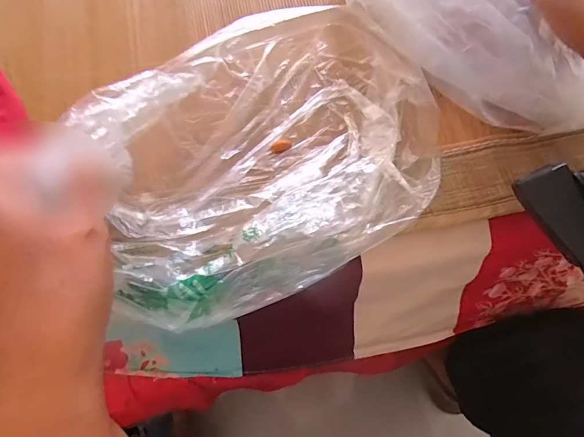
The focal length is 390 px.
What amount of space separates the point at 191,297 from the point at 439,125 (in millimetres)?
233

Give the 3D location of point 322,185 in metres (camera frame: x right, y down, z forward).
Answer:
(0.023, -0.024, 0.287)

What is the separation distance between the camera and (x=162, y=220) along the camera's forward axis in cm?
28.0

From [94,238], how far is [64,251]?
0.017 m

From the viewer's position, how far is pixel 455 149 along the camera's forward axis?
311 millimetres

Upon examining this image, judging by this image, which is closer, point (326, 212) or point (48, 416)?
point (48, 416)

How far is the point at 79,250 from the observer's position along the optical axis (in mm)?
200

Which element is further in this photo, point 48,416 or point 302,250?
point 302,250

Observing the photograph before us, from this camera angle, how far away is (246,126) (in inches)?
12.31

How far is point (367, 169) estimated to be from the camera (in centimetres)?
28.2

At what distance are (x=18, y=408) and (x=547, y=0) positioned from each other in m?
0.364

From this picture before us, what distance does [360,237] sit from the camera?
0.941 feet

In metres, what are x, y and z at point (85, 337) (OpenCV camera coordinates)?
(-0.100, 0.058, 0.190)

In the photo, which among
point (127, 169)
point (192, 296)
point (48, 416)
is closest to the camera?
point (48, 416)

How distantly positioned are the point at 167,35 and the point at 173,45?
12 mm

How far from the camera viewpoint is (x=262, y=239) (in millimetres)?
261

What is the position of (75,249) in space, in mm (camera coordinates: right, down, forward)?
(-109, 16, 199)

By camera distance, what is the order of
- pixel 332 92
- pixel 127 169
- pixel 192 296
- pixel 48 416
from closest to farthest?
pixel 48 416 < pixel 192 296 < pixel 127 169 < pixel 332 92

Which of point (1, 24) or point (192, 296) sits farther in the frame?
point (1, 24)

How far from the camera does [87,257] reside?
203 mm

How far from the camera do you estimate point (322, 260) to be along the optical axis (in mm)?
274

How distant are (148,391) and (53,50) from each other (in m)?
0.322

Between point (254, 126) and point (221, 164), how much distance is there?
0.044 meters
